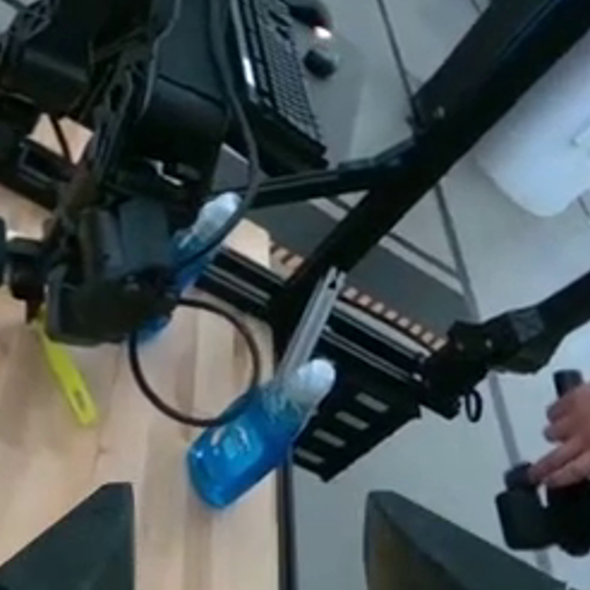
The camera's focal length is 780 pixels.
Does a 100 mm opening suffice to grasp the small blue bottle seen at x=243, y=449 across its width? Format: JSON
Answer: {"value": true}
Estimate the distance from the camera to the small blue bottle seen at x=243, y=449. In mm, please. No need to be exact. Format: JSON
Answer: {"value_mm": 646}
